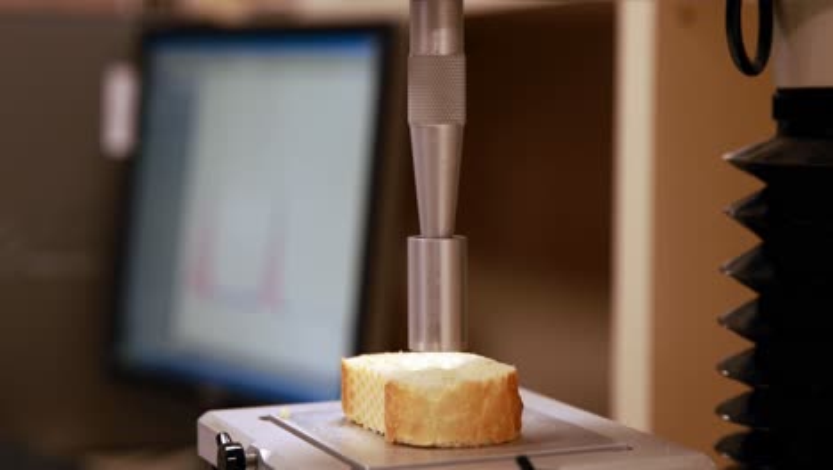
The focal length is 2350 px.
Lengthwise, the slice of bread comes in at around 0.1 m.
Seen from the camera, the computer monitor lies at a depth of 2.1 m.
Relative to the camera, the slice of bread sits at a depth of 1.3 m.
